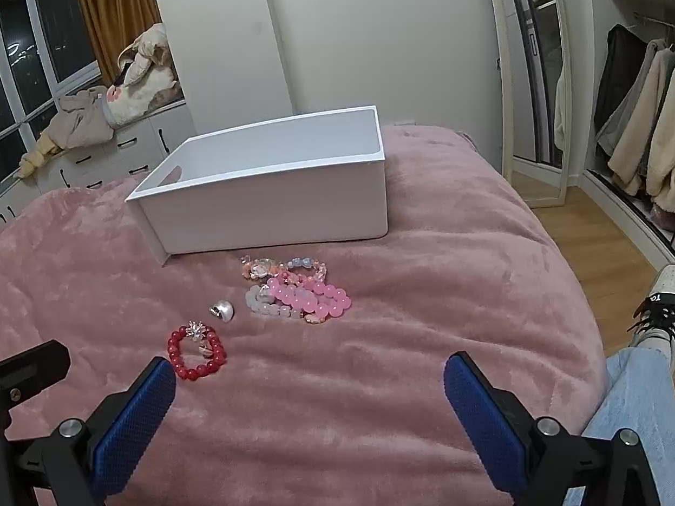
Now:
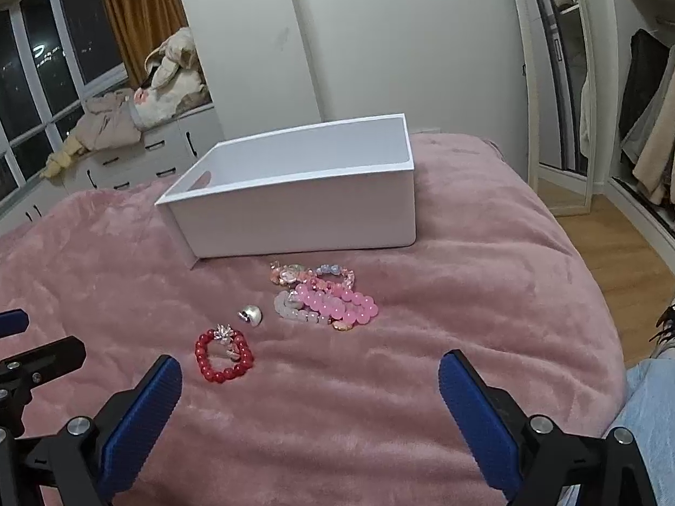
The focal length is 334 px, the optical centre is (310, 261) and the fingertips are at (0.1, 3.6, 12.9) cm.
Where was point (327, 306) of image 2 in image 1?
[299, 300]
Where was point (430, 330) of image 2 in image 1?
[405, 321]
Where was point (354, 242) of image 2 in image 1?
[326, 234]
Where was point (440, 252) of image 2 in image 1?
[415, 242]
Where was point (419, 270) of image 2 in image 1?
[393, 261]
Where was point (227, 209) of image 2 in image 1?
[197, 204]
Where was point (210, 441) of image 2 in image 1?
[185, 440]
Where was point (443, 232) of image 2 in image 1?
[417, 223]
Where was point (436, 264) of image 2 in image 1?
[410, 255]
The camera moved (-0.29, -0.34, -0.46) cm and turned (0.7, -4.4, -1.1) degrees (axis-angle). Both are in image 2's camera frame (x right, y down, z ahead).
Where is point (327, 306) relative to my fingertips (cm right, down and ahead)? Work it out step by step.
In image 1: (299, 300)
Lens distortion: small
Without the rotation = (299, 300) rotated by (-0.7, 4.4, 1.1) degrees = (324, 304)
Disparity in x = 324 − 327 = -3 px, too small to triangulate
Depth ≈ 31.1 cm
Right of the camera = (x − centre x) × depth ÷ focal length = (327 − 310) × 31.1 ÷ 334 = 1.6 cm
Down from the camera = (y − centre y) × depth ÷ focal length = (306 − 261) × 31.1 ÷ 334 = 4.2 cm
Offset = (right, down, depth) − fingertips = (1.6, 4.2, 31.1) − (0.1, 3.6, 12.9) = (1.5, 0.6, 18.2) cm
If I closed now, would that point be between the fingertips? no
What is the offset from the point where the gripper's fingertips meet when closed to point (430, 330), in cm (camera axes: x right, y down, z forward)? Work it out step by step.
In image 1: (405, 321)
Lens distortion: small
Without the rotation = (405, 321) rotated by (-0.7, 4.4, 1.1) degrees = (432, 329)
Disparity in x = 432 − 430 = 2 px, too small to triangulate
Depth ≈ 25.9 cm
Right of the camera ≈ 9.9 cm
Down from the camera ≈ 5.7 cm
Offset = (right, down, depth) − fingertips = (9.9, 5.7, 25.9) − (0.1, 3.6, 12.9) = (9.8, 2.1, 13.0) cm
If I closed now, would that point be between the fingertips? no
